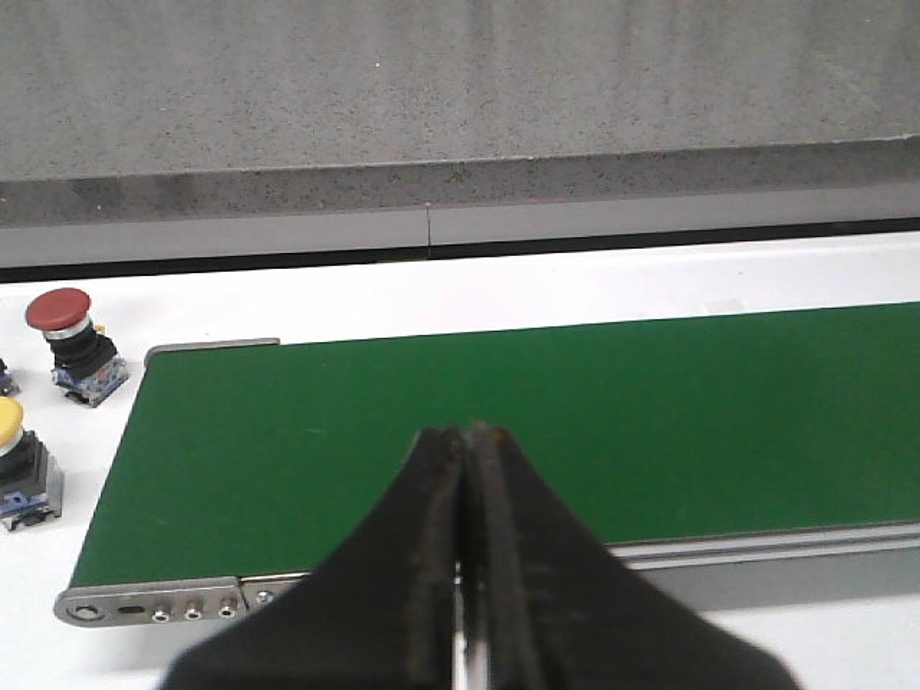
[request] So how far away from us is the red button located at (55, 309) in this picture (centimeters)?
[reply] I'd estimate 44.5 centimeters.
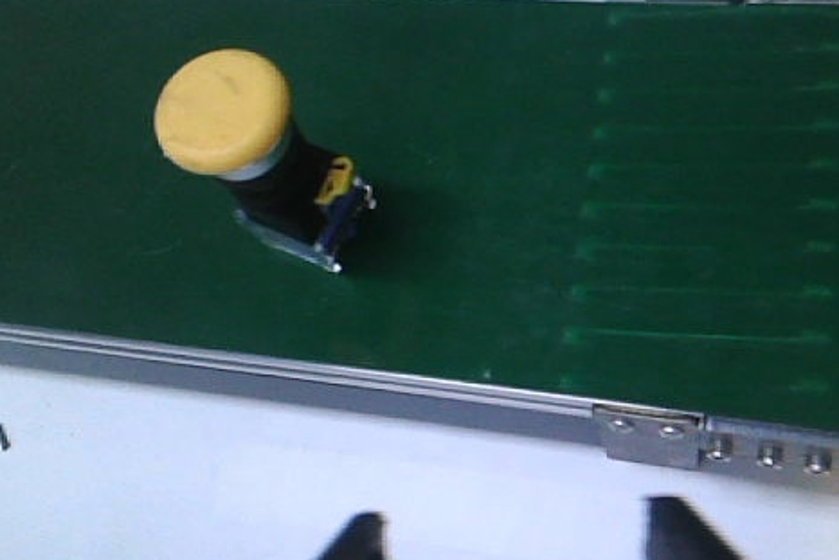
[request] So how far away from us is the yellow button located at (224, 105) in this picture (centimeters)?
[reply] I'd estimate 24.2 centimeters.
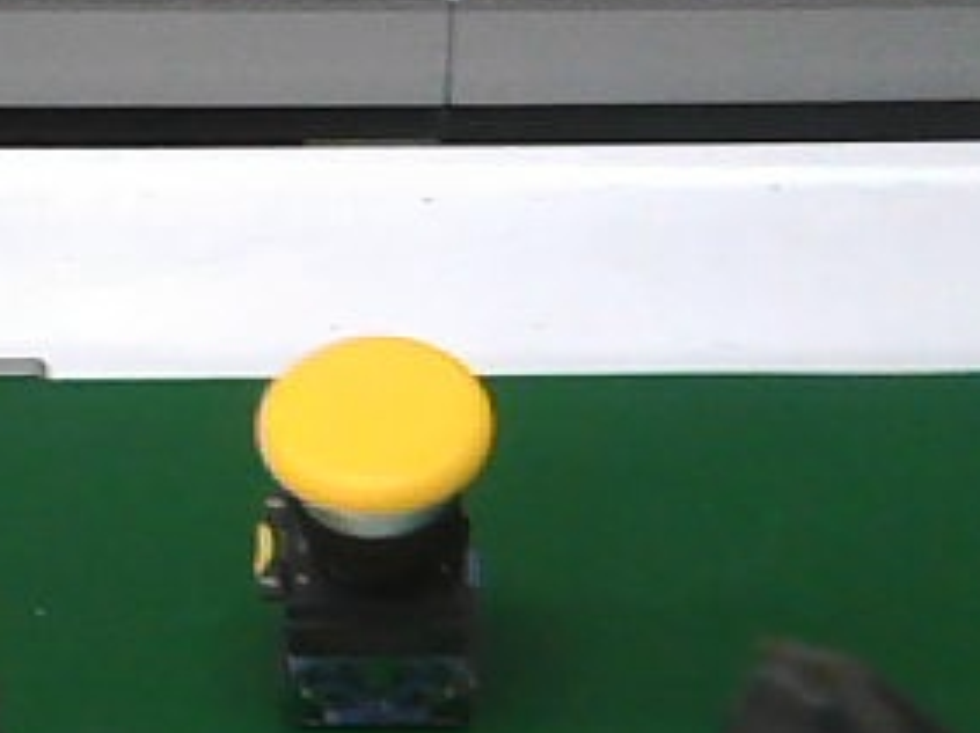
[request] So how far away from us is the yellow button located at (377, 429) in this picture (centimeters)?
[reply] I'd estimate 28.0 centimeters.
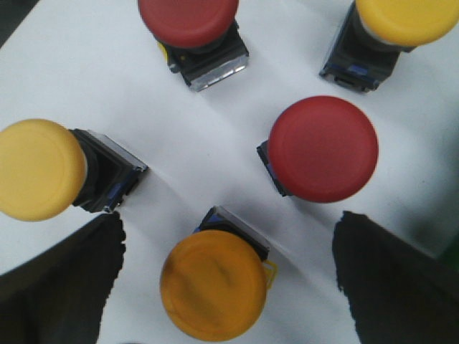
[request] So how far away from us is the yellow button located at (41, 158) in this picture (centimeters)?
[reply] I'd estimate 12.9 centimeters.
